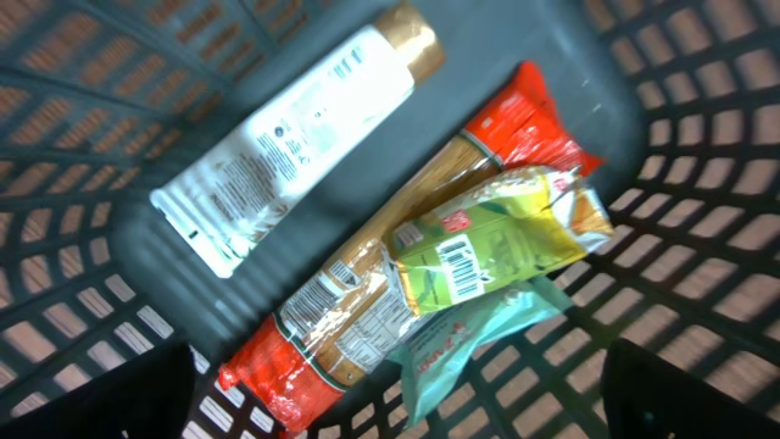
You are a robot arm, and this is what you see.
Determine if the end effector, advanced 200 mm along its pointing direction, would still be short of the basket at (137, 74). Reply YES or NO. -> NO.
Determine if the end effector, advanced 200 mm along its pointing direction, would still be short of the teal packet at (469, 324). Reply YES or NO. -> NO.
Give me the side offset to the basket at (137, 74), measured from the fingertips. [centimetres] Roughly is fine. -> Maybe 12 cm to the left.
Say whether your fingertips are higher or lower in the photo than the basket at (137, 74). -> In the photo, the fingertips appear lower than the basket at (137, 74).
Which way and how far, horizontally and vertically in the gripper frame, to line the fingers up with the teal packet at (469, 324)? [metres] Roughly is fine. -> You'd move 0.05 m to the right and 0.10 m down.
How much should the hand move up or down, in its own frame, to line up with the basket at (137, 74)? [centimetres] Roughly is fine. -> In the gripper frame, the vertical correction needed to align with the basket at (137, 74) is 5 cm up.
